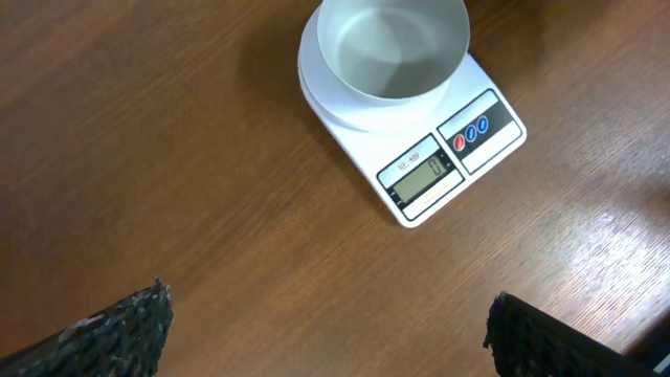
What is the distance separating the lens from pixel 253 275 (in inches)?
12.91

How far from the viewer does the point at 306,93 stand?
1.059 feet

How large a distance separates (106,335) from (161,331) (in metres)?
0.024

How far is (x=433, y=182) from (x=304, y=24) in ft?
0.699

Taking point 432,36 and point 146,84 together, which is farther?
point 146,84

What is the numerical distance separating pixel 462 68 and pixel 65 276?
43.6 centimetres

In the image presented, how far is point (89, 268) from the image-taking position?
331 mm

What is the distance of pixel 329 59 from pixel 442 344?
277 millimetres

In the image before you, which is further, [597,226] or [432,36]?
[597,226]

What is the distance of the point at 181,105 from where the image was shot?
34.9 cm

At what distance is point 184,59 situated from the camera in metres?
0.355

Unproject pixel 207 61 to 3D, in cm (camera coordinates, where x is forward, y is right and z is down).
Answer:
(35.4, -13.4, -13.4)

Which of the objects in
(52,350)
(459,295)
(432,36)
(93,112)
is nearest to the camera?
(52,350)

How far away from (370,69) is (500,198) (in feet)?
0.585

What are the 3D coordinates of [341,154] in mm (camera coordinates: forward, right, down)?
(341, 6, -35)

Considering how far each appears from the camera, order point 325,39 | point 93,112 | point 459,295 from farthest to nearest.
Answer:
point 93,112, point 459,295, point 325,39

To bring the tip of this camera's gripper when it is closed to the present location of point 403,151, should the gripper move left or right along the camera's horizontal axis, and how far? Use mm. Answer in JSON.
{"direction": "right", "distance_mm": 64}

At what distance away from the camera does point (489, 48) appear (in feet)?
1.152

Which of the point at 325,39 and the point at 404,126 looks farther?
the point at 404,126

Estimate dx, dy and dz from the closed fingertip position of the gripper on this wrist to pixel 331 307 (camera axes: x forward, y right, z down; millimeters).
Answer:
(229, -3, 79)

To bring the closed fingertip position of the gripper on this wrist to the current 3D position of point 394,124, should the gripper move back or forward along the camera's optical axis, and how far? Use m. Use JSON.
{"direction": "forward", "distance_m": 0.211}

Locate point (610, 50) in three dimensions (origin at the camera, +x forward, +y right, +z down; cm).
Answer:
(35.0, 28.6, -14.4)

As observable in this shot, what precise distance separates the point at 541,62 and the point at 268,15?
0.952ft

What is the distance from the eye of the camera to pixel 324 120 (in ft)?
1.055

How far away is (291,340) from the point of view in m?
0.321

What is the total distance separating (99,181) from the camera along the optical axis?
1.118 feet

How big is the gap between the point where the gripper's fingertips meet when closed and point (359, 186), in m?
0.245
